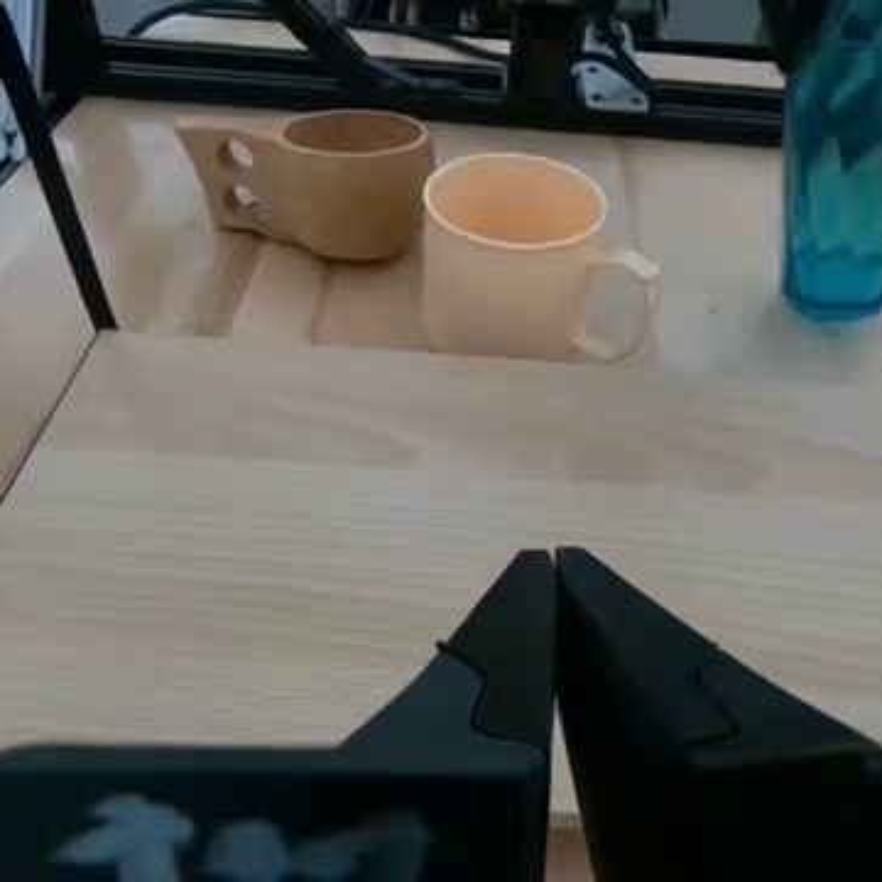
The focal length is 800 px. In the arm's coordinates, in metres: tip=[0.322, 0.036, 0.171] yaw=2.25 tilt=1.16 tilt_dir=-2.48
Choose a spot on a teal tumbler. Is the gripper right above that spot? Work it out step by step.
Teal tumbler: at (856, 148)
Going straight down, the gripper lands: below the image
Offset right in the image ≈ 0.171 m
Offset up in the image ≈ 0.296 m
Image right, in the arm's axes = (cos(yaw), sin(yaw)) = (cos(2.25), sin(2.25)) = (-0.628, 0.778)
Image up, in the arm's axes = (-sin(yaw), cos(yaw)) = (-0.778, -0.628)
Move = offset right × image right + offset up × image up = 0.171 × (-0.628, 0.778) + 0.296 × (-0.778, -0.628) = (-0.338, -0.053) m
Target = tip + move = (0.322, 0.036) + (-0.338, -0.053) = (-0.016, -0.017) m
Length of the move = √((-0.338)² + (-0.053)²) = 0.342 m
Lined up (within 0.02 m)? 0.342 ≥ 0.02, so no
